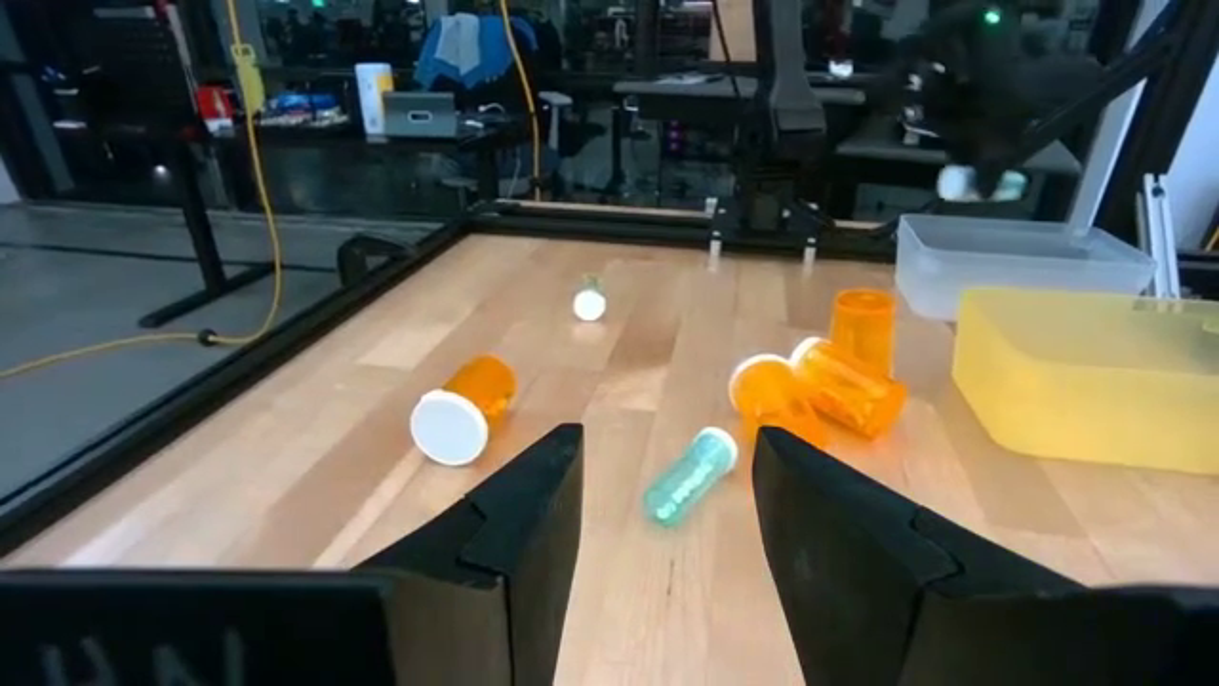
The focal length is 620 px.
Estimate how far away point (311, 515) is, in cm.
32.3
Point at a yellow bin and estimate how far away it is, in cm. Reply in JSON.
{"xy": [1132, 410], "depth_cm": 34.7}
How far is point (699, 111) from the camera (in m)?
1.20
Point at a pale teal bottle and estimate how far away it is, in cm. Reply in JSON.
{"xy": [705, 464], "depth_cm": 33.5}
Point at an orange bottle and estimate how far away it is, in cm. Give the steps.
Pixel: (459, 410)
Edge pixels: (437, 390), (493, 427)
Span in pixels = √((493 − 437)² + (427 − 390)²) = 67 px
True span ≈ 3.8 cm
Depth = focal length × true span / span in pixels = 620 × 3.8 / 67 = 35.2 cm
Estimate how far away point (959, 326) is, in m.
0.45
